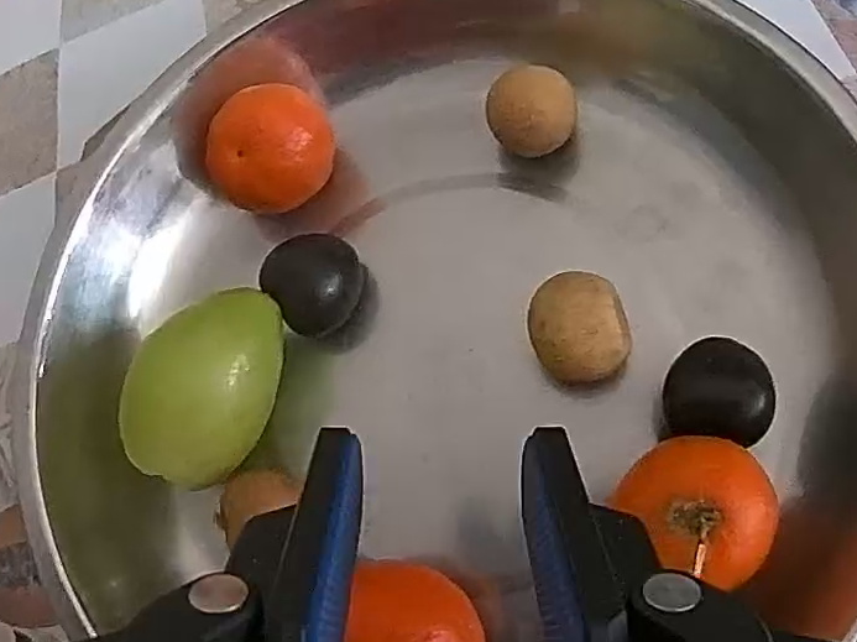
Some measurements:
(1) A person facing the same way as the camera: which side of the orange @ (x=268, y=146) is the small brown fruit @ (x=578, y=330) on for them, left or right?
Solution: right
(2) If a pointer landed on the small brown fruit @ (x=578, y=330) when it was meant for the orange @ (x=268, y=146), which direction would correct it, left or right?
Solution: left
